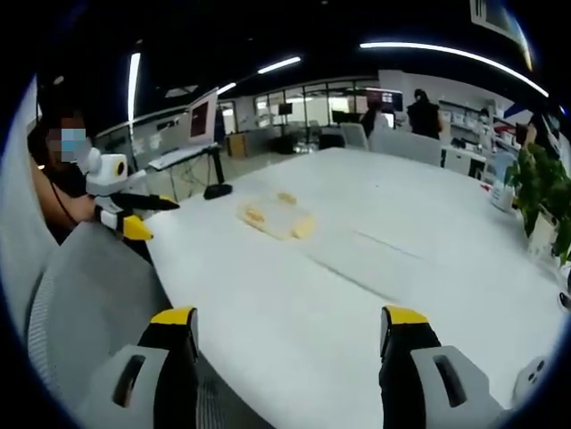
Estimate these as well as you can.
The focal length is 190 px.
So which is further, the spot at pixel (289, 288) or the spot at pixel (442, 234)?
The spot at pixel (442, 234).
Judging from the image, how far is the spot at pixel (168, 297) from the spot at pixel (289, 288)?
~19.4 centimeters.
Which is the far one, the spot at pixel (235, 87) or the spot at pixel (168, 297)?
The spot at pixel (235, 87).
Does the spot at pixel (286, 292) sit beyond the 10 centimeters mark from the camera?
Yes.
